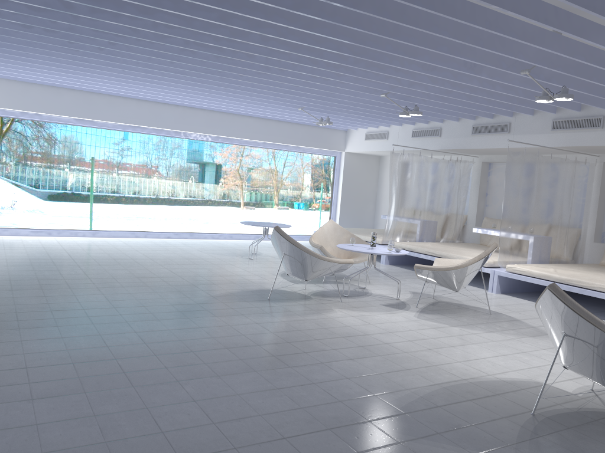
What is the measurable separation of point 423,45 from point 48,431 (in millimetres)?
3951

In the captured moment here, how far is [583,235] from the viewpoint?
7.72 metres

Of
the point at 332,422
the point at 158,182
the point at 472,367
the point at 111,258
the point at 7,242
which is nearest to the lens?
the point at 332,422

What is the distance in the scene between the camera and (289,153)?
1276 cm

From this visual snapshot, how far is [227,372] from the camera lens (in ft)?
10.6

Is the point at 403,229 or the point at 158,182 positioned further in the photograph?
the point at 158,182

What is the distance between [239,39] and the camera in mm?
4754

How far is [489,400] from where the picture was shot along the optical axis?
312cm

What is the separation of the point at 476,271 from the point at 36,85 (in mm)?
7179

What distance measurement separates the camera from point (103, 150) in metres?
10.6

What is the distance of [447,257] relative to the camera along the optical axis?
747 cm

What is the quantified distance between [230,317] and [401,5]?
2867 millimetres

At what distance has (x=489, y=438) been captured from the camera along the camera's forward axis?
2.62m

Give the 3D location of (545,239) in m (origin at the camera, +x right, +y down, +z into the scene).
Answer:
(3.37, 0.18, 7.25)

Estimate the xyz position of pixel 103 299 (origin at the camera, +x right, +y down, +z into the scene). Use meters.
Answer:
(-1.83, 0.67, 4.80)

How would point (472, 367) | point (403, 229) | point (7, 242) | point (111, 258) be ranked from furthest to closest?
1. point (403, 229)
2. point (7, 242)
3. point (111, 258)
4. point (472, 367)

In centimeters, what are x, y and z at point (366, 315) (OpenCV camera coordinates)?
(61, 85, 502)

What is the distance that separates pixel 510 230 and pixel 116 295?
193 inches

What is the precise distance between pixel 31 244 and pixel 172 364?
18.0ft

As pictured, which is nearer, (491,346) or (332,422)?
(332,422)

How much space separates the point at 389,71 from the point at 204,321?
10.8 ft

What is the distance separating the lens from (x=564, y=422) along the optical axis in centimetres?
290

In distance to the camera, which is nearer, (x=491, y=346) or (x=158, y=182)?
(x=491, y=346)
